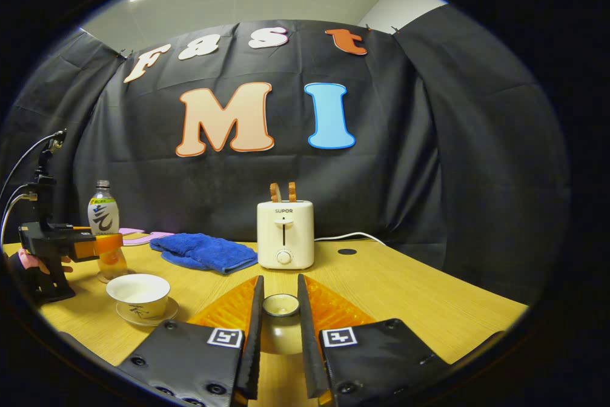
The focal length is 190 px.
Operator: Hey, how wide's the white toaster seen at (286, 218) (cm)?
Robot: 12.9 cm
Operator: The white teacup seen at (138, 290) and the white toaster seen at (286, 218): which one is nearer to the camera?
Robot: the white teacup
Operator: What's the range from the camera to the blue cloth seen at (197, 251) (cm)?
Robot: 47.2 cm
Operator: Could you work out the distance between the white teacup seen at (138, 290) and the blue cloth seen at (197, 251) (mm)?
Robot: 299 mm
